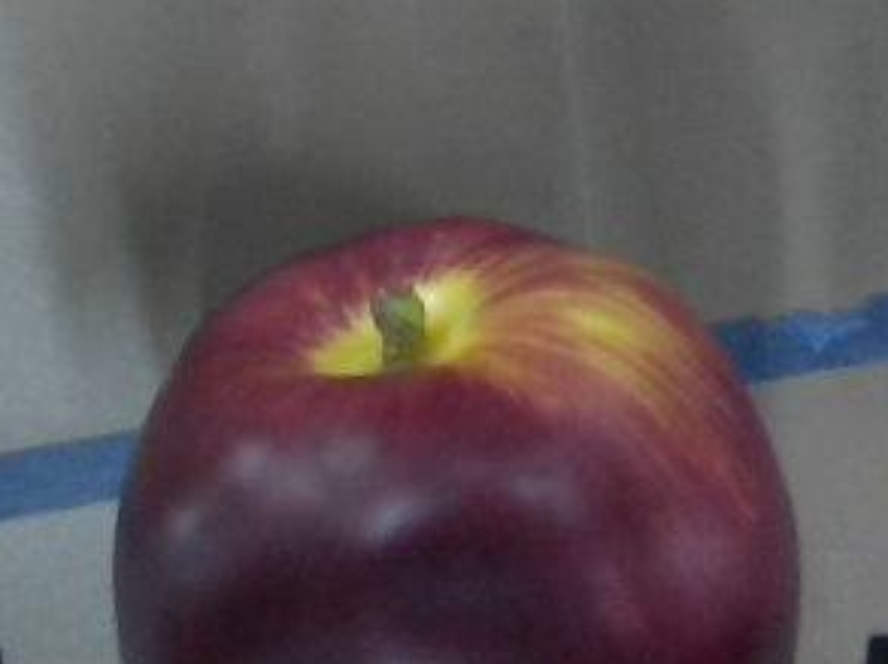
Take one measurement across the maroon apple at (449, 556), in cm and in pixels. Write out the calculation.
Physical span ≈ 7.2 cm
Opposite edges: (116, 556), (795, 556)
Span in pixels = 795 − 116 = 679 px
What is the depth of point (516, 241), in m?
0.159
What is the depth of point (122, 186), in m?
0.189
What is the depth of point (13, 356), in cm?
19.3
